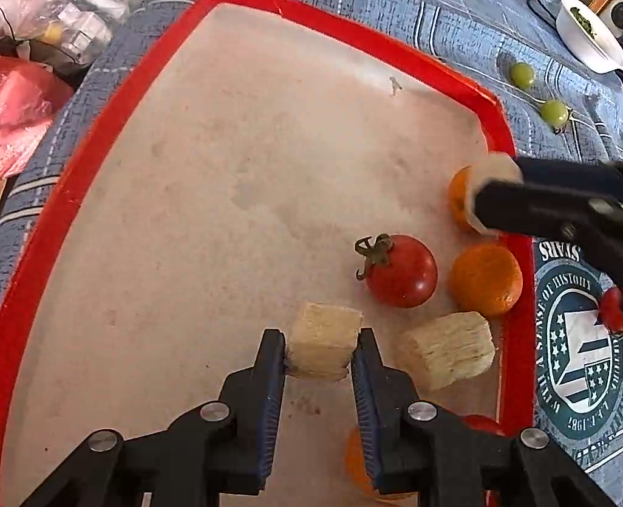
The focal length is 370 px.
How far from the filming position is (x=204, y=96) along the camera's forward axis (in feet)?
0.567

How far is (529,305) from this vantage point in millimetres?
157

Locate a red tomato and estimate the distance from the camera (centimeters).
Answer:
[400,271], 14.3 centimeters

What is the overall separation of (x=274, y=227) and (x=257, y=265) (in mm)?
19

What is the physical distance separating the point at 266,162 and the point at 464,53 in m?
0.231

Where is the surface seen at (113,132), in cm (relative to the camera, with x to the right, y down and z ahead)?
(-8.3, -5.0, 13.5)

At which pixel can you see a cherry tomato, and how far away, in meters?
[612,310], 0.194 meters

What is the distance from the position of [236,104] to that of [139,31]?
0.283 feet

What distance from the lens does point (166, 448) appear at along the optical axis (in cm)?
6.5

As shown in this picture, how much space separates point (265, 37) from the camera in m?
0.199

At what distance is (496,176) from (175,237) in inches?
5.23

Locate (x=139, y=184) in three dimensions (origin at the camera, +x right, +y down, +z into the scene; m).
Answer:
(-0.074, -0.029, 0.147)

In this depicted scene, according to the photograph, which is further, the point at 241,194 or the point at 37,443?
the point at 241,194

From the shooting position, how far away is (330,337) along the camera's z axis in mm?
111

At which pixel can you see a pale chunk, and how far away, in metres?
[321,347], 0.109 metres

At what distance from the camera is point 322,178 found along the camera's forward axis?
17.8 cm

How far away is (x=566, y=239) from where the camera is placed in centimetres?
9.8

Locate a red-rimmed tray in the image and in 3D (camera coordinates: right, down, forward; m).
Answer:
(51, 234), at (-0.093, -0.006, 0.110)

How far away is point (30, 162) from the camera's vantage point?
0.142 m

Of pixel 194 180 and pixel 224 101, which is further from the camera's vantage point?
pixel 224 101

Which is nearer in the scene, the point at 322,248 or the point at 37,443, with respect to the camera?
the point at 37,443
